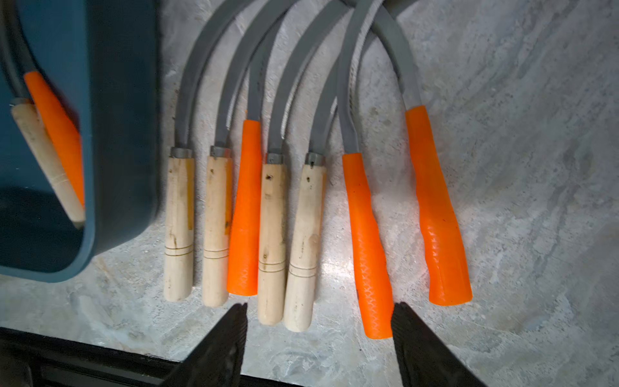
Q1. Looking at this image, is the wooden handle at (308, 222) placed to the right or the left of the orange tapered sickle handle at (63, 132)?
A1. right

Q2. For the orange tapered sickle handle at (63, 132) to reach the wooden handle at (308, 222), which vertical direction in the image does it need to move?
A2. down

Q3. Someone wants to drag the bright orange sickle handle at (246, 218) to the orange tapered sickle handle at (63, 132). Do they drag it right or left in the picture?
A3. left

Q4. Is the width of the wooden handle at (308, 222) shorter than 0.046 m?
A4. yes

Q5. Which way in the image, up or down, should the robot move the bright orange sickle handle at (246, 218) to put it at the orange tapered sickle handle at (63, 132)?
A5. up

